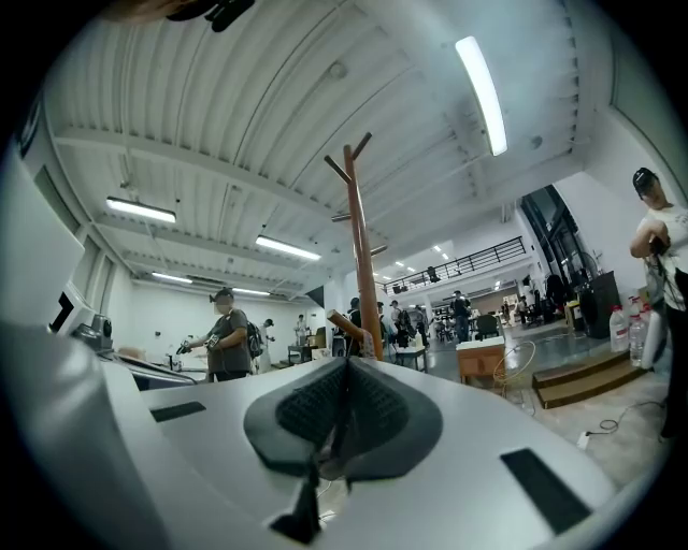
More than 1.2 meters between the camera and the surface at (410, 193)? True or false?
True

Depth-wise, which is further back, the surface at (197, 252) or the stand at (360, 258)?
Of the pair the surface at (197, 252) and the stand at (360, 258), the one farther out is the surface at (197, 252).

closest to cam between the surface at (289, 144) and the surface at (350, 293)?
In the depth comparison of the surface at (289, 144) and the surface at (350, 293), the closer one is the surface at (289, 144).

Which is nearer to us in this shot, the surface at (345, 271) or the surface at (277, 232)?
In this photo, of the surface at (345, 271) and the surface at (277, 232), the one closer to the camera is the surface at (277, 232).

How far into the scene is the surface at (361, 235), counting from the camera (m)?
From the lens, the surface at (361, 235) is about 0.34 meters away.

